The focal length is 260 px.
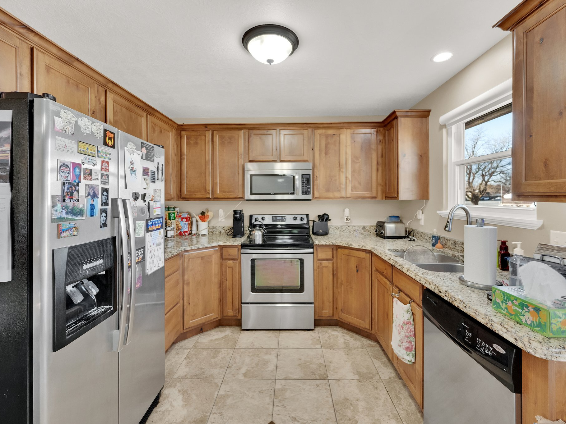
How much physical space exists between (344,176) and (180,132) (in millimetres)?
2107

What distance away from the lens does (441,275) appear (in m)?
1.54

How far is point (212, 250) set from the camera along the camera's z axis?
9.21ft

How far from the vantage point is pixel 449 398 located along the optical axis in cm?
128

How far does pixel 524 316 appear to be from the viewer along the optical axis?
3.08 feet

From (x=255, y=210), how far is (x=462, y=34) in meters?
2.63

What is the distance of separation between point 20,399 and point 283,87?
2564mm

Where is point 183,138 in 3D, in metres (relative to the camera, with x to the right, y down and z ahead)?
(-1.23, -0.91, 3.24)

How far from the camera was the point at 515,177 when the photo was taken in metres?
1.21

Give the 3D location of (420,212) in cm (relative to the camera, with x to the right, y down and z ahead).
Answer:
(152, 1, 285)

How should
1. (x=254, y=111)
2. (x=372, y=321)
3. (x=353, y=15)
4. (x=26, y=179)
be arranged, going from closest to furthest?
(x=26, y=179) → (x=353, y=15) → (x=372, y=321) → (x=254, y=111)

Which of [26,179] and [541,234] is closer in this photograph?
[26,179]

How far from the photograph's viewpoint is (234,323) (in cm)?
291

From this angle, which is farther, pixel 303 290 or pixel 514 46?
pixel 303 290

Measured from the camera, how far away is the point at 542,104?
1064 millimetres

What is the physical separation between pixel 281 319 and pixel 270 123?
7.45 ft

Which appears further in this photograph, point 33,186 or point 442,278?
point 442,278

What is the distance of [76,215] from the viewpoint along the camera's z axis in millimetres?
1093

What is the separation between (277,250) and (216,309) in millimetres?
941

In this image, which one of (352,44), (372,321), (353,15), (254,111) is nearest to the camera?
(353,15)

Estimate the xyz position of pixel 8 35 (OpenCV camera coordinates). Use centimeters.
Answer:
(-147, -95, 140)

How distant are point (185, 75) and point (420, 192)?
252 cm

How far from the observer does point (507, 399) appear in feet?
3.07
